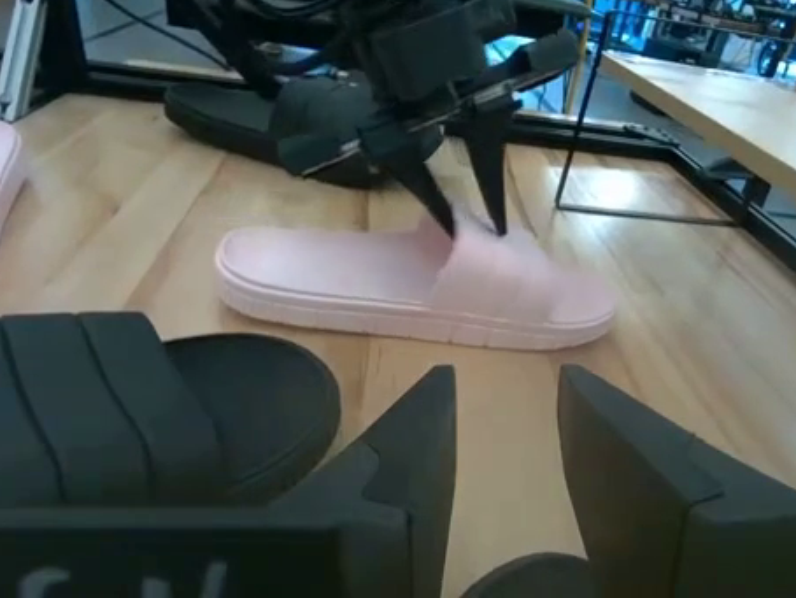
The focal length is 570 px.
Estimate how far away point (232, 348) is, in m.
0.268
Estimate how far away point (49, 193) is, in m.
0.425
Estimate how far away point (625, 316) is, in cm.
40.7
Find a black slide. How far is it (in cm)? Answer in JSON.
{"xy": [72, 414], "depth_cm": 18.4}
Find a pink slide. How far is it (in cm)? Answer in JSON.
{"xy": [470, 290], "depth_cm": 33.4}
